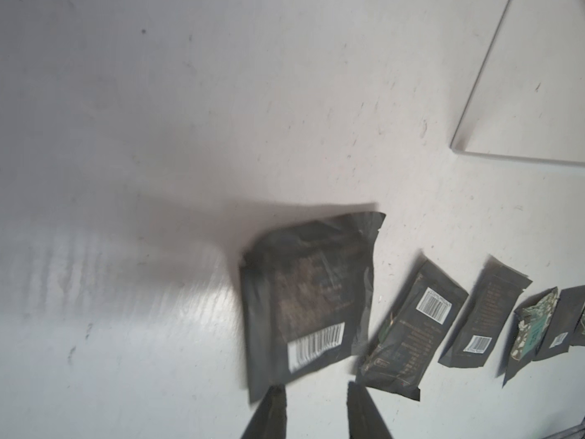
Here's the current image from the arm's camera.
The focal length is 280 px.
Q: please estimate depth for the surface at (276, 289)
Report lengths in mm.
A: 135 mm
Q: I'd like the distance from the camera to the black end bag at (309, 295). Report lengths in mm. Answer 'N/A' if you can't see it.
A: 146 mm
